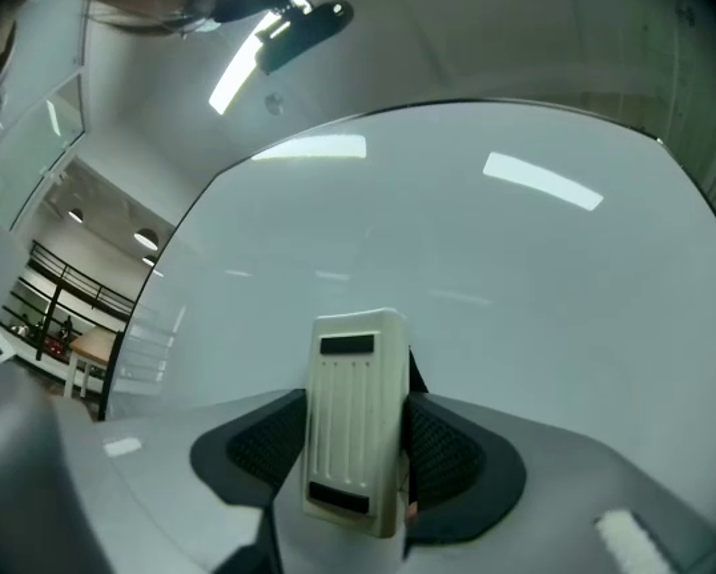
What is the distance between the camera and pixel (322, 360)? (Unit: cm) Tell me briefly. It's about 10.0cm away.
What's the distance between pixel (304, 135) and pixel (397, 370)? (Unit: cm) Tell me briefly. approx 55.3cm
Give the depth of pixel (359, 405) relative to the camera. (Unit: cm) Tell me briefly. I'd say 8.9cm.
